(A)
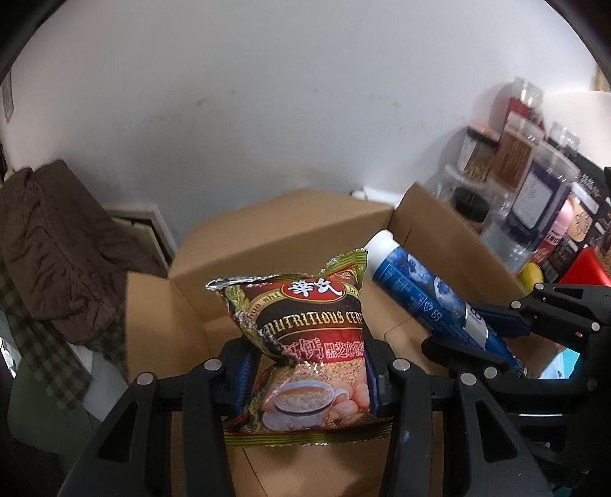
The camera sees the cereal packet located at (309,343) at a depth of 0.073 m.
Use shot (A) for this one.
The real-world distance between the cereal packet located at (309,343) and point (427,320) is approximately 0.077 m.
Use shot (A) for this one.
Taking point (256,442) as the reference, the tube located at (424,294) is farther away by 0.052 m.
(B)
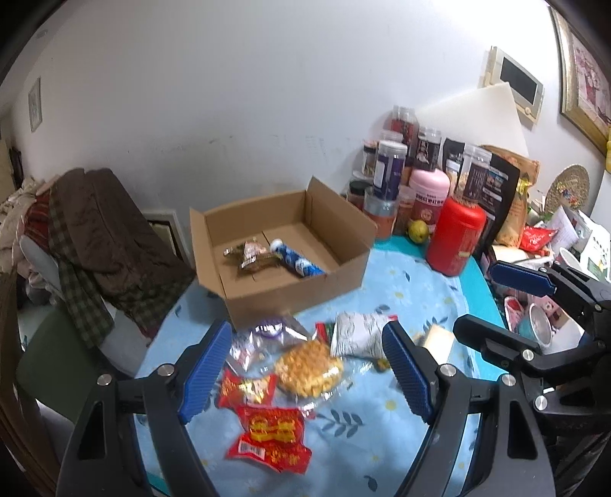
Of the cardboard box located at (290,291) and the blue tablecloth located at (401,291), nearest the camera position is the cardboard box.
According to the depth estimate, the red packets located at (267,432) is 0.203 m from the camera.
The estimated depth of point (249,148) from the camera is 0.633 m.
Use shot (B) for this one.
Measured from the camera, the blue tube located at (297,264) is 0.415 m away.
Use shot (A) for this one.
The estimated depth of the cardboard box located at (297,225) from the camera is 0.214 m.
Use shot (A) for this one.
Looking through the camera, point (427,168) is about 0.350 m away.
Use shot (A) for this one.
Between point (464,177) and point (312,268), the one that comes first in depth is point (312,268).
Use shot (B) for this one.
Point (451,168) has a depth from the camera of 0.472 m.
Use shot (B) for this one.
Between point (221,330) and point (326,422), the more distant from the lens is point (326,422).
